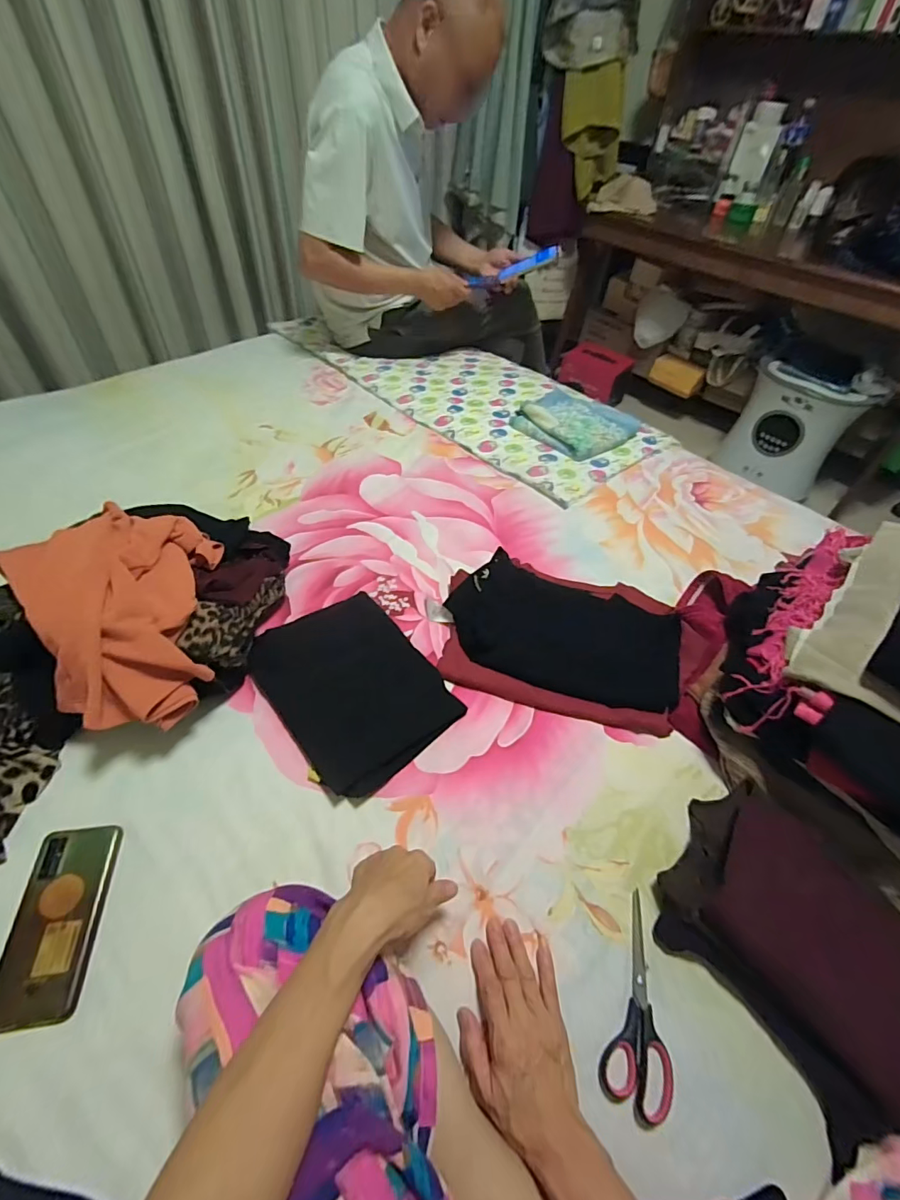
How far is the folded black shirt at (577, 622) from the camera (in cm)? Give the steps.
Edge pixels: (448, 594), (679, 676)
True size ≈ 36.2 cm
Apparent size = √((679 − 448)² + (676 − 594)²) = 245 px
Focal length ≈ 480 px
Depth = focal length × true size ÷ apparent size = 480 × 36.2 ÷ 245 = 70.9 cm
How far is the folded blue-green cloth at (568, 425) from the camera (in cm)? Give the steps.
Edge pixels: (526, 401), (619, 446)
True size ≈ 23.6 cm
Apparent size = √((619 − 526)² + (446 − 401)²) = 103 px
Depth = focal length × true size ÷ apparent size = 480 × 23.6 ÷ 103 = 110.0 cm
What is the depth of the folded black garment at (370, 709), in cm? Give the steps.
Edge pixels: (268, 629), (387, 782)
True size ≈ 26.5 cm
Apparent size = √((387 − 268)² + (782 − 629)²) = 194 px
Depth = focal length × true size ÷ apparent size = 480 × 26.5 ÷ 194 = 65.6 cm
